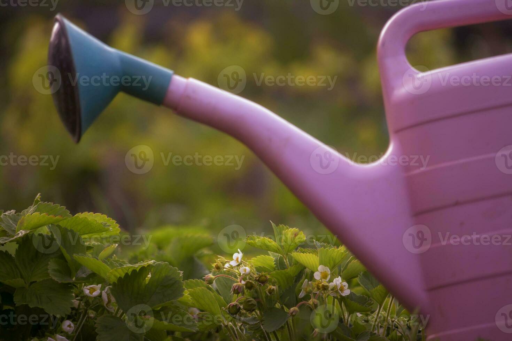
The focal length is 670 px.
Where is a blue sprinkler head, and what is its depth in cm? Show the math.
Pixel: (97, 77)
Opposite edges: (48, 63), (165, 94)
Span in the image = √((165 − 48)² + (94 − 63)²) = 121 px
Physical span ≈ 9.7 cm
Depth = focal length × physical span / span in the image = 670 × 9.7 / 121 = 53.7 cm
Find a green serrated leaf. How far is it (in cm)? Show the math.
Pixel: (148, 286)
Opposite edges: (112, 294), (180, 279)
Span in the image = √((180 − 112)² + (294 − 279)²) = 70 px
Physical span ≈ 5.3 cm
Depth = focal length × physical span / span in the image = 670 × 5.3 / 70 = 50.7 cm
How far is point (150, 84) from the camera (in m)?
0.559
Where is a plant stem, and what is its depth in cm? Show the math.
Pixel: (387, 315)
Opposite edges: (383, 336), (392, 296)
Span in the image = √((392 − 383)² + (336 − 296)²) = 41 px
Physical span ≈ 3.3 cm
Depth = focal length × physical span / span in the image = 670 × 3.3 / 41 = 53.9 cm
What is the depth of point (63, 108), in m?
0.544
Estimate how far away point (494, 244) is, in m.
0.519
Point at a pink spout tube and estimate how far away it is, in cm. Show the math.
Pixel: (321, 181)
Opposite edges: (175, 75), (425, 300)
Span in the image = √((425 − 175)² + (300 − 75)²) = 336 px
Physical span ≈ 27.7 cm
Depth = focal length × physical span / span in the image = 670 × 27.7 / 336 = 55.2 cm
